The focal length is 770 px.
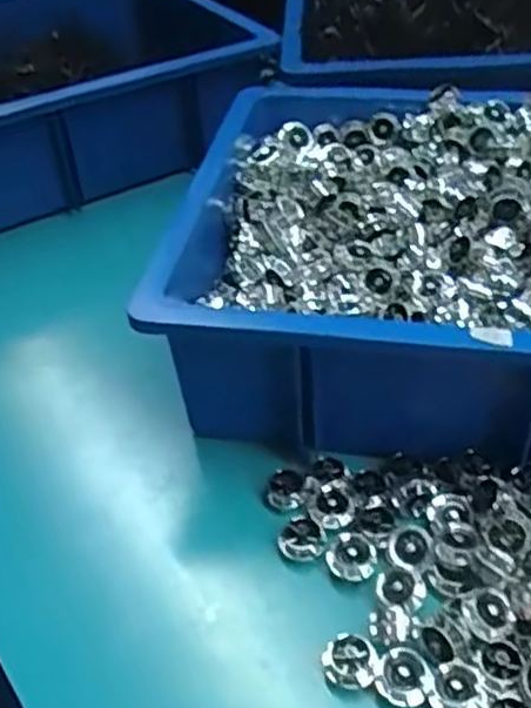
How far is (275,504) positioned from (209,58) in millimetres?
474

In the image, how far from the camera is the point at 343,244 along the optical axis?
1.821ft

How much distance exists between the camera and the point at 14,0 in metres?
1.00

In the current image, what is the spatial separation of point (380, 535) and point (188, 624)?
0.11 m

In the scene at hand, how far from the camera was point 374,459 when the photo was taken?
1.550ft

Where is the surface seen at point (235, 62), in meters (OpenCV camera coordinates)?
(-0.029, -0.285, 0.746)

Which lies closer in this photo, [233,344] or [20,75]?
[233,344]

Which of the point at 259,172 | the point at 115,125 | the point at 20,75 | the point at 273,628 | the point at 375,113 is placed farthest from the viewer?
the point at 20,75

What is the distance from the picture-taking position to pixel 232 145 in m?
0.60

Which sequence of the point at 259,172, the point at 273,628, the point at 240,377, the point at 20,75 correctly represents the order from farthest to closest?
1. the point at 20,75
2. the point at 259,172
3. the point at 240,377
4. the point at 273,628

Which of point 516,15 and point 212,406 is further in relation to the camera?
point 516,15

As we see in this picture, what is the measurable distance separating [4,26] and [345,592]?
902 millimetres

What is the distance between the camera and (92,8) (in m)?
1.02

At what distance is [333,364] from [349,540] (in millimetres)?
95

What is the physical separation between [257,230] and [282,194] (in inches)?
2.02

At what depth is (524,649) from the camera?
361 millimetres

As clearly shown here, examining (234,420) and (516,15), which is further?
(516,15)

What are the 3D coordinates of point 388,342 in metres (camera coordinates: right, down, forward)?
(0.063, -0.006, 0.397)

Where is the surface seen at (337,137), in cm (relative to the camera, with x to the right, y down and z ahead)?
(6.1, -18.3, 64.9)

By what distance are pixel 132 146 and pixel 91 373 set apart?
0.869 feet

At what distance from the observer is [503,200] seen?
1.733 ft

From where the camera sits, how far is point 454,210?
532 millimetres

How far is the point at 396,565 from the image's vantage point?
40.4cm
